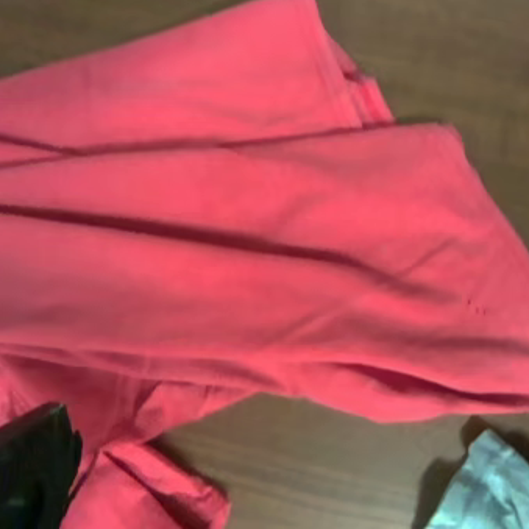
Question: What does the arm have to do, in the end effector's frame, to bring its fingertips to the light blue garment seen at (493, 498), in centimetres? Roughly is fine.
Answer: right 12 / down 22 / forward 16

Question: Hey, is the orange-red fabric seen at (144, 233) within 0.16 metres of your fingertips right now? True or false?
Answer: false

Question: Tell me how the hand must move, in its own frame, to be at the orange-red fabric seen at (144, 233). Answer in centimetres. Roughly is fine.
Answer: left 12 / down 7 / forward 26

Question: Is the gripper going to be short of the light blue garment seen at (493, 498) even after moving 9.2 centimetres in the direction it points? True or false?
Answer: true

